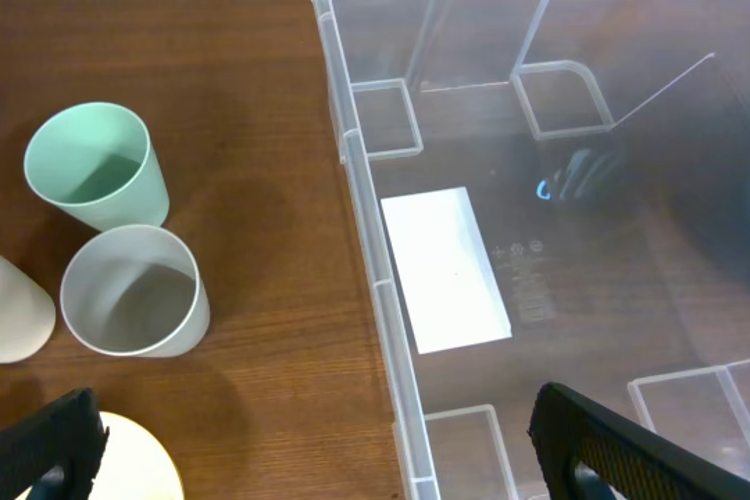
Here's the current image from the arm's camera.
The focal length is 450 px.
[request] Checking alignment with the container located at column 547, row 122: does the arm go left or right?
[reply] Right
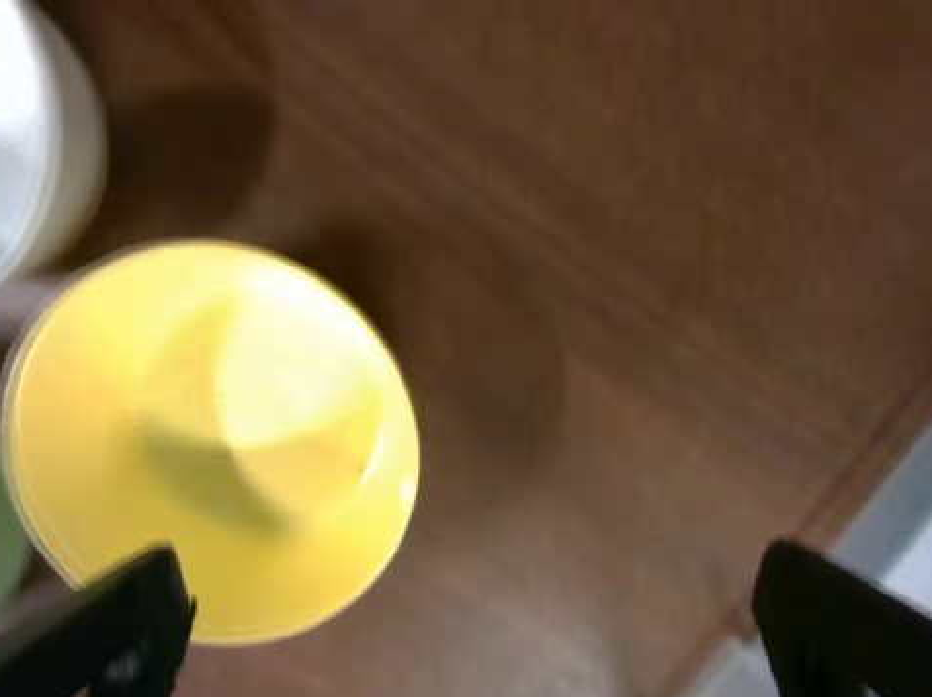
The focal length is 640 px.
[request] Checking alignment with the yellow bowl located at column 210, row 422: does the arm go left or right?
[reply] Left
